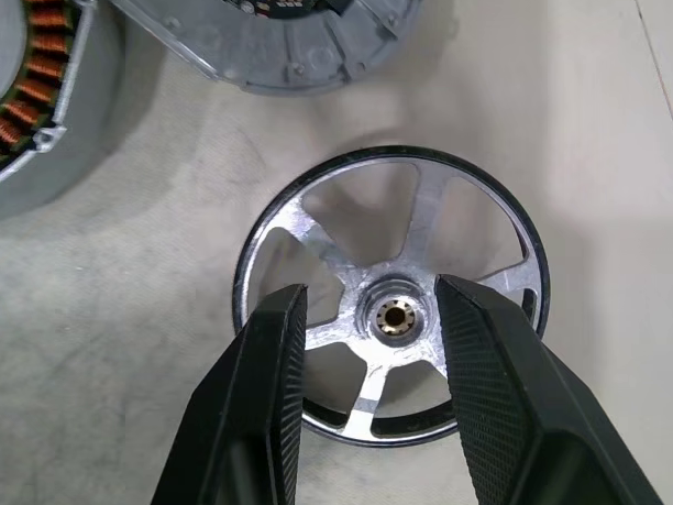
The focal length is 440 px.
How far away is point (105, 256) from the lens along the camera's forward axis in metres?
0.120

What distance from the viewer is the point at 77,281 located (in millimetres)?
119

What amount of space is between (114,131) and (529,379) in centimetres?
12.0

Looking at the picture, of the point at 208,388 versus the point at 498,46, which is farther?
the point at 498,46

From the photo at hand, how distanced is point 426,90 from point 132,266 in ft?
0.340

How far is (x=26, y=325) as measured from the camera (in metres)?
0.116

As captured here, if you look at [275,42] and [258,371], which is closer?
[258,371]

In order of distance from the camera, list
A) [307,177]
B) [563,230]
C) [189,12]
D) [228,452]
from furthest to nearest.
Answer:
[563,230] > [307,177] > [189,12] > [228,452]

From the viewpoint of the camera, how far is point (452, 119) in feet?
0.456

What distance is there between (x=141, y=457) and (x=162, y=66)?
11.2cm

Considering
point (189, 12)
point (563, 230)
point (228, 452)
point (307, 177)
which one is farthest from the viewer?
point (563, 230)

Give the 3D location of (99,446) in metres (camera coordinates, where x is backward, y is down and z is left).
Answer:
(-0.119, 0.055, 0.067)

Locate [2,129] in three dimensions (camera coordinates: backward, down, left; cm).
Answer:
(-9.3, -2.7, 7.3)

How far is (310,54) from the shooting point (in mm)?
108

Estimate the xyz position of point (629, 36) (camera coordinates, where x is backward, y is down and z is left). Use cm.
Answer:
(-15.5, -7.7, -10.4)

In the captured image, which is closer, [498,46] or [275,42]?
[275,42]

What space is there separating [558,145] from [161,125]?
0.422 ft

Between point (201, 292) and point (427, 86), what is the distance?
9.4 cm

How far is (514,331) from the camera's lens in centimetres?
7.1

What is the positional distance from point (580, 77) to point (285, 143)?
0.106m

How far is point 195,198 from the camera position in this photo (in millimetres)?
126

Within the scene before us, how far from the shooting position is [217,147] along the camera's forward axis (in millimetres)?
128

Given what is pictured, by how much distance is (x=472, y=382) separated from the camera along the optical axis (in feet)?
0.252
